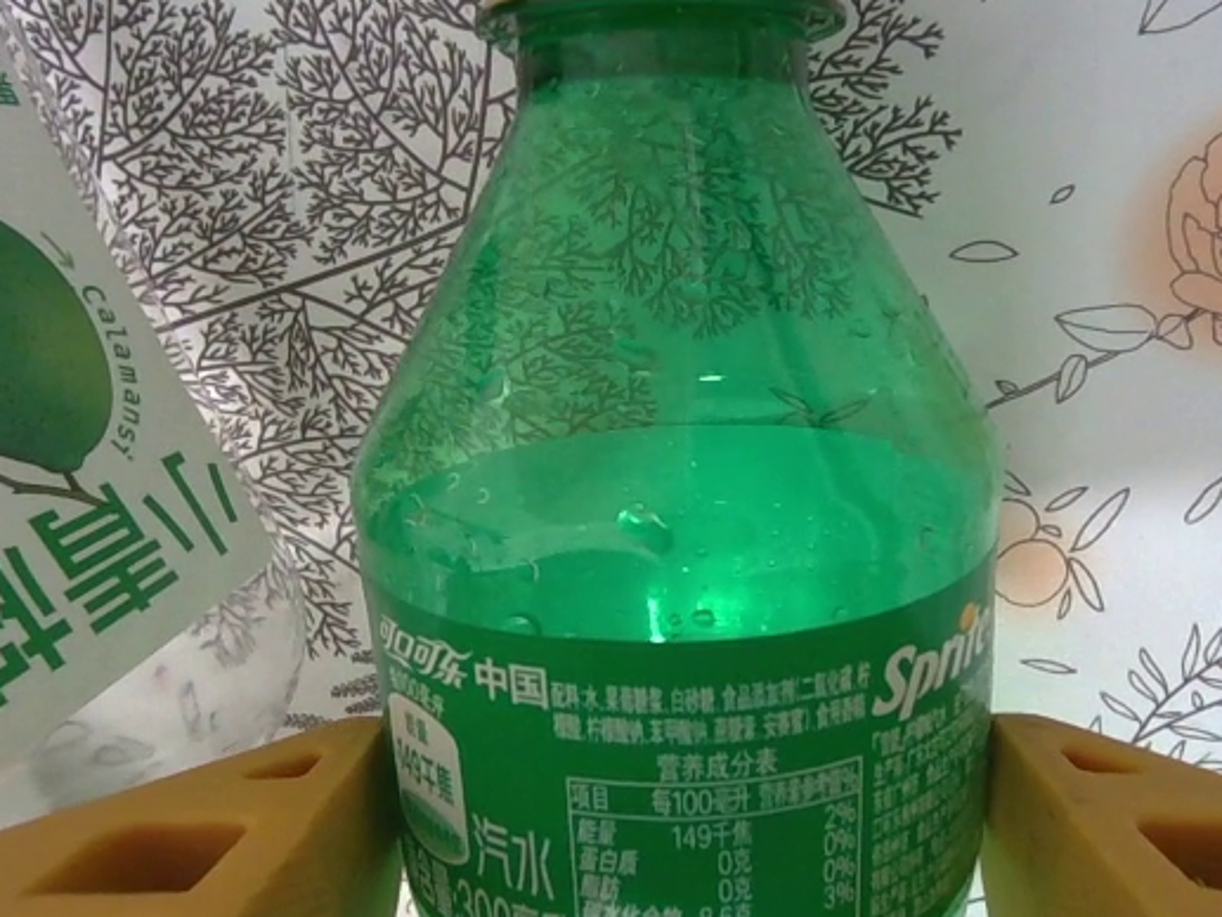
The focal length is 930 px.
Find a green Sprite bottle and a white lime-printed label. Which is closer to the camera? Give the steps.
Green Sprite bottle: pixel (684, 499), depth ≈ 6.6 cm
White lime-printed label: pixel (31, 452), depth ≈ 9.9 cm
Depths: 6.6 < 9.9
Answer: green Sprite bottle
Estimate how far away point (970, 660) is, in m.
0.078
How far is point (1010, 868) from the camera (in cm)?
8.4
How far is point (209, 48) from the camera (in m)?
0.118
